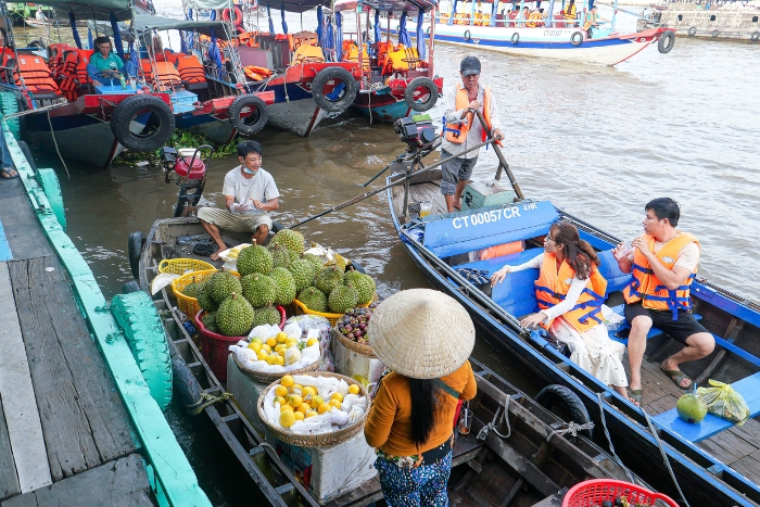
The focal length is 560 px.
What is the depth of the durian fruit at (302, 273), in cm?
452.7
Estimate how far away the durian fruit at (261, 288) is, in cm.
413.7
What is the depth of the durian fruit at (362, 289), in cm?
434.4
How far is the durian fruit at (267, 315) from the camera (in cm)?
408.0
